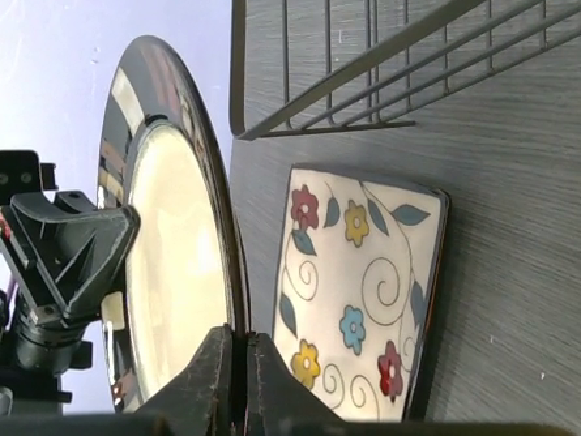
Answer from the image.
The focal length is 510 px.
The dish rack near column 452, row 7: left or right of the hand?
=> right
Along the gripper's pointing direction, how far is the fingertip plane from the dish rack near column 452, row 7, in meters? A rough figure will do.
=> 0.09 meters
